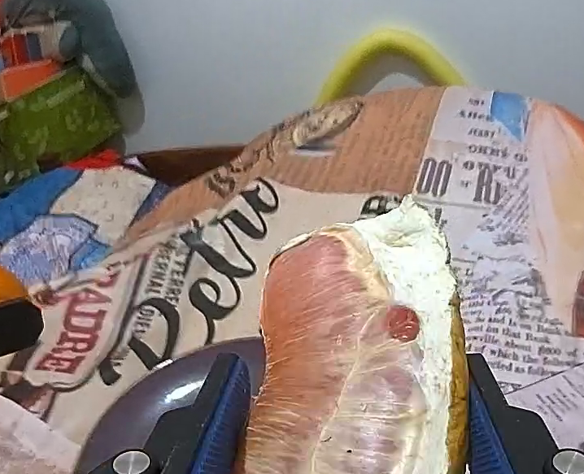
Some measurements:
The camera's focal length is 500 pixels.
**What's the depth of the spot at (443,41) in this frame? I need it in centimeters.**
About 126.7 cm

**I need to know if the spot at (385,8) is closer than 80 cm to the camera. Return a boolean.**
False

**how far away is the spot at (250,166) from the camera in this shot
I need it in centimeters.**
About 63.6 cm

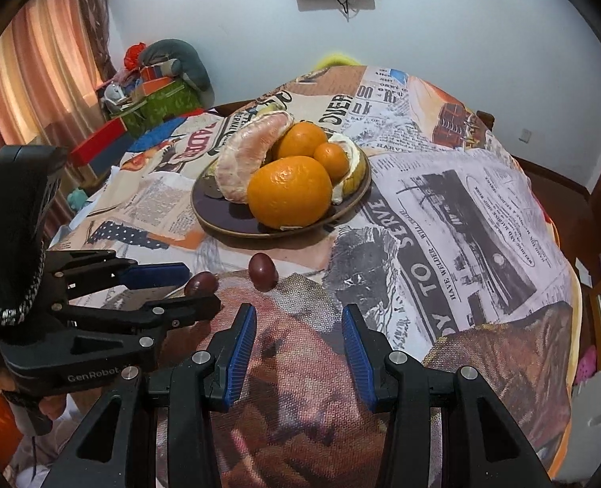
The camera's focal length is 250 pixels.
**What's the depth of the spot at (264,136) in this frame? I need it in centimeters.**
About 21.0 cm

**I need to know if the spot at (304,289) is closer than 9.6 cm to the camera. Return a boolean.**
False

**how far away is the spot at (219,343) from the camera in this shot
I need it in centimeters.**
About 8.6 cm

